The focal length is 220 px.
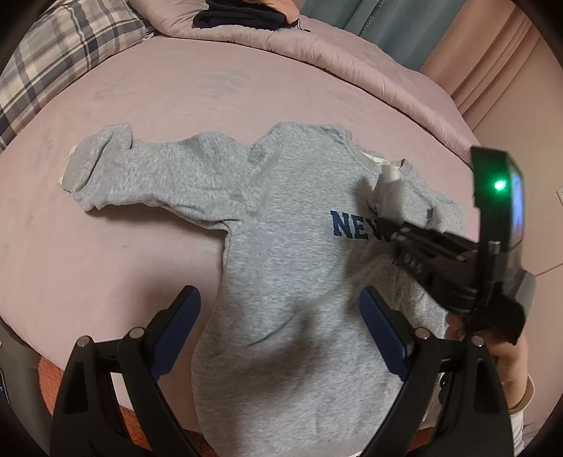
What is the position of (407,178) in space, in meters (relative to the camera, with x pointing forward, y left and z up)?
(0.325, -0.218, 0.090)

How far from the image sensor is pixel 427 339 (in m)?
0.063

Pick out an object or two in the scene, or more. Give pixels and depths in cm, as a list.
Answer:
- grey sweatshirt [282, 246]: 20.5 cm

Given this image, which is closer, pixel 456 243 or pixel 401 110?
pixel 456 243

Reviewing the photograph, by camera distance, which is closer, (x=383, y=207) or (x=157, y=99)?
(x=383, y=207)

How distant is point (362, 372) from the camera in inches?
6.07

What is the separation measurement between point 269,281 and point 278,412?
0.115m

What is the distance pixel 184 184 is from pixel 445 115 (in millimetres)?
990

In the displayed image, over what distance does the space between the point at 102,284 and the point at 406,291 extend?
0.317 m

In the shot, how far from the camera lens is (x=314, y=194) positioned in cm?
24.8

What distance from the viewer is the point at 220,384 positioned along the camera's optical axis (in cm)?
13.0

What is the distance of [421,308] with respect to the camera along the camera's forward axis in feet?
0.701

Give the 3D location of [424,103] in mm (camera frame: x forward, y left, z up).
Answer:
(517, -477, 428)

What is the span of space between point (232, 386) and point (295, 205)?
0.184 meters

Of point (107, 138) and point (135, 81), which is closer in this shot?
point (107, 138)

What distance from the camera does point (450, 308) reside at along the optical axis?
8.9 cm

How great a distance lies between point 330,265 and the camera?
0.210 meters

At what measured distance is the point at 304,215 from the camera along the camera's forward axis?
0.228m
